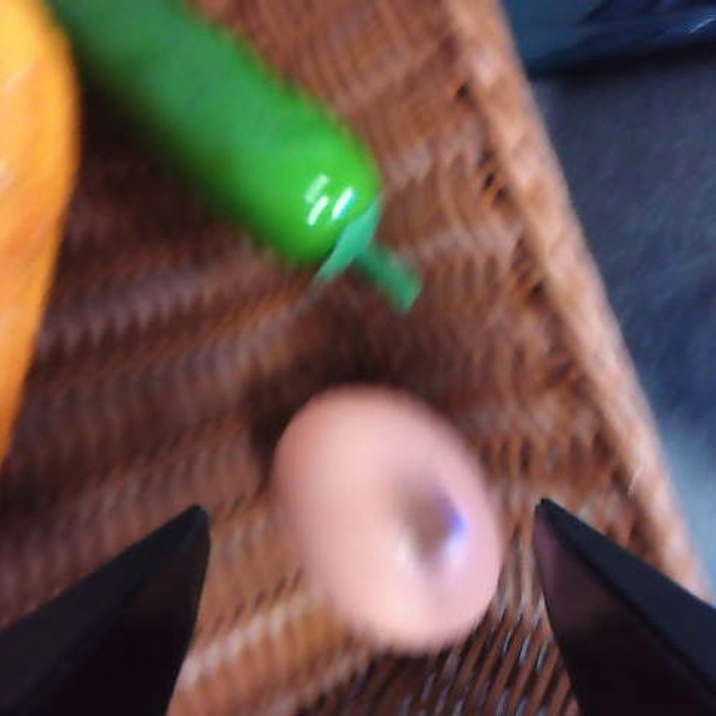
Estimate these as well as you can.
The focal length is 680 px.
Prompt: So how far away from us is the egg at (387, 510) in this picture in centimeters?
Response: About 14 cm

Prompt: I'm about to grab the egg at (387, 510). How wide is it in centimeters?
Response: About 4 cm

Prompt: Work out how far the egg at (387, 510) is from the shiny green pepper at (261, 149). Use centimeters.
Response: About 8 cm

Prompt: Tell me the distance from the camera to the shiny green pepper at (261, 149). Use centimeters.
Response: About 14 cm

